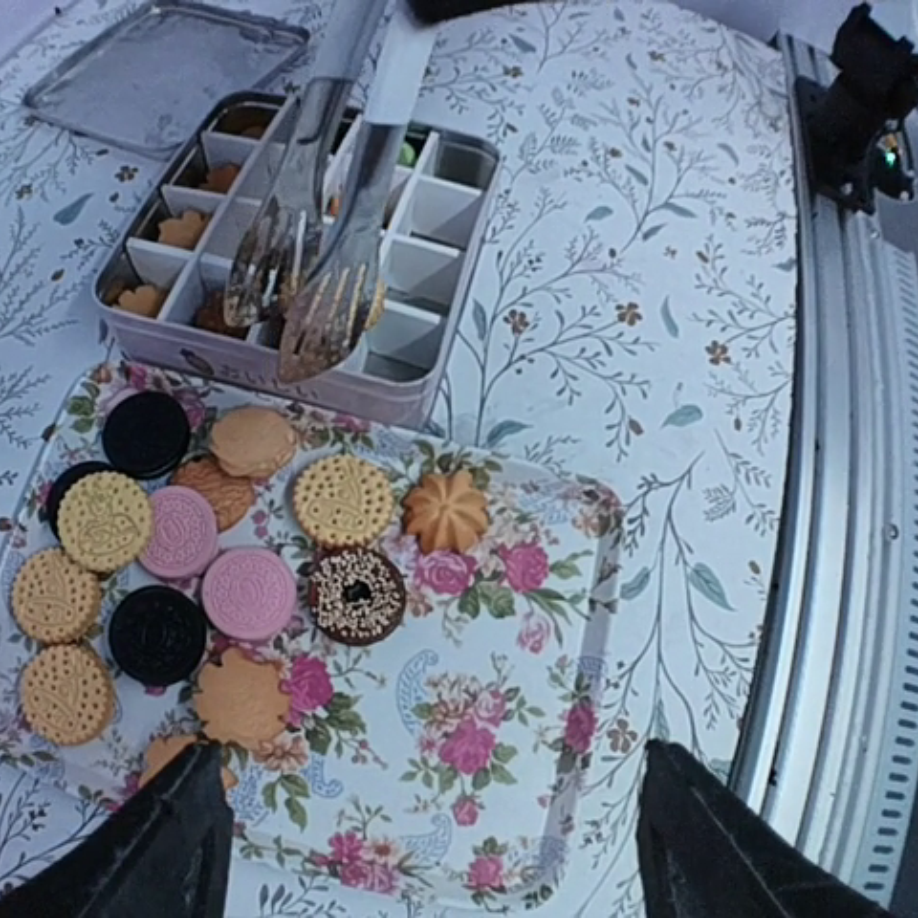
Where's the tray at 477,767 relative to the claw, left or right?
right
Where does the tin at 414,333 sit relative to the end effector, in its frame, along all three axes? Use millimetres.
11 left / 3 up / 248 forward
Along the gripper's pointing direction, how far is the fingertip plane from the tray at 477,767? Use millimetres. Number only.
122
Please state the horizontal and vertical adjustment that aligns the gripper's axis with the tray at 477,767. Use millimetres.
19 right / 161 down
